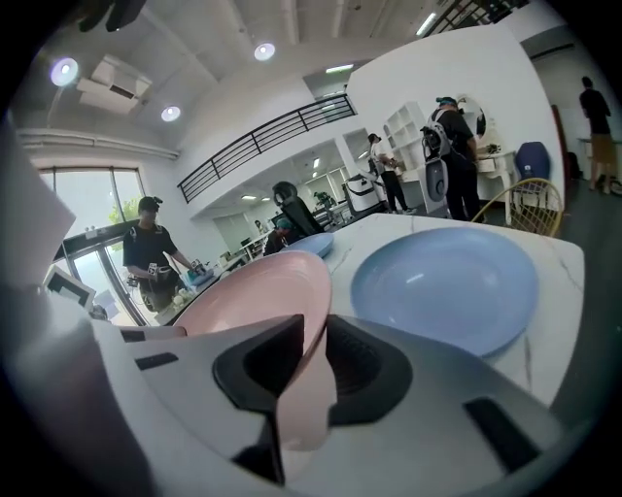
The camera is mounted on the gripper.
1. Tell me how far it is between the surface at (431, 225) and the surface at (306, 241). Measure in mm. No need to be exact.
443
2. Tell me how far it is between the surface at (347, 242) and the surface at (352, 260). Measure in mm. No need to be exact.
134
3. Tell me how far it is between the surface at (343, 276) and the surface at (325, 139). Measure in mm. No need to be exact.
4437
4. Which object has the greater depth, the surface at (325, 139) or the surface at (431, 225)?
surface at (325, 139)
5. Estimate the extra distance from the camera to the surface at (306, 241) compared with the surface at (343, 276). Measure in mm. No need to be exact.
298
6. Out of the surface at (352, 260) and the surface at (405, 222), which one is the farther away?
surface at (405, 222)
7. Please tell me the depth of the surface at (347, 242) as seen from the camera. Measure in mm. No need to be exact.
476
